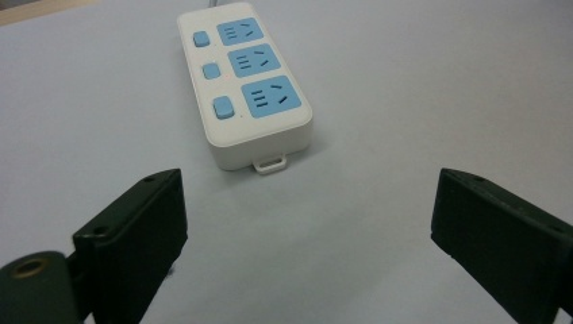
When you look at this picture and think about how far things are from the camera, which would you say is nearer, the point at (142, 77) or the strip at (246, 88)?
The nearer one is the strip at (246, 88).
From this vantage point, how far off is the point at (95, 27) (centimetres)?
30.8 cm or so.
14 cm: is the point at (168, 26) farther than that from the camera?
Yes
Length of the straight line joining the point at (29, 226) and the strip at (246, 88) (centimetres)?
That's roughly 16.2 cm.
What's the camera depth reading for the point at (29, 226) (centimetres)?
I'd say 17.9 cm.
